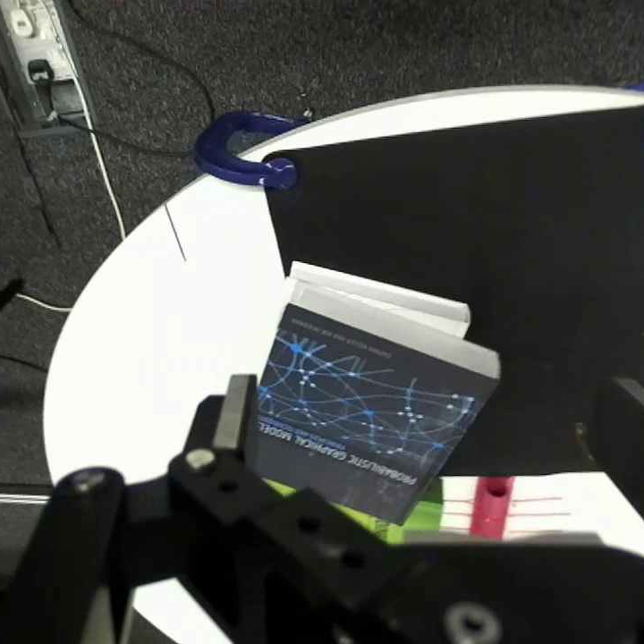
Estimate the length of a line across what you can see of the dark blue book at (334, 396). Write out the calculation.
Physical size ≈ 20.5 cm
Edge pixels: (264, 371), (457, 442)
Size in pixels = √((457 - 264)² + (442 - 371)²) = 206 px
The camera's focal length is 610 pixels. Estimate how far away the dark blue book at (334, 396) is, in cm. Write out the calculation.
Depth = focal length · physical size / size in pixels = 610 · 20.5 / 206 = 60.7 cm
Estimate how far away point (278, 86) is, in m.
1.244
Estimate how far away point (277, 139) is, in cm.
56.1
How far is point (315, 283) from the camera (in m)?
0.634
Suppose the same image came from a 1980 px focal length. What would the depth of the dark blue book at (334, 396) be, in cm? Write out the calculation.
Depth = focal length · physical size / size in pixels = 1980 · 20.5 / 206 = 197.0 cm
